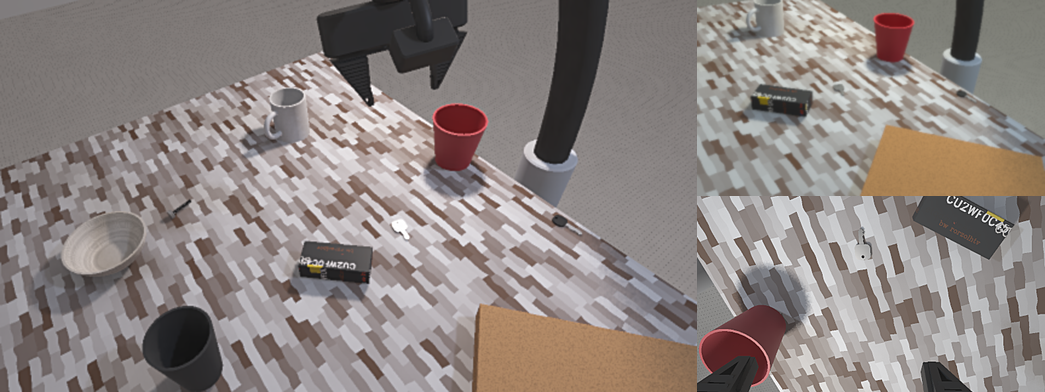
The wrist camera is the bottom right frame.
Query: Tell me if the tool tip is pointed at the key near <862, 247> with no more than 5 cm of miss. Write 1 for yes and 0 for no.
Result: 0
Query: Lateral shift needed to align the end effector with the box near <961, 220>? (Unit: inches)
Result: Right by 4.4 in.
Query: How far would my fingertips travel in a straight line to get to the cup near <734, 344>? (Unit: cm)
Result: 33.4 cm.
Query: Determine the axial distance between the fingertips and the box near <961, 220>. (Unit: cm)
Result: 21.7 cm.
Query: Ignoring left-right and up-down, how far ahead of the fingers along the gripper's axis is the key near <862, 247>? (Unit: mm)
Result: 241 mm.
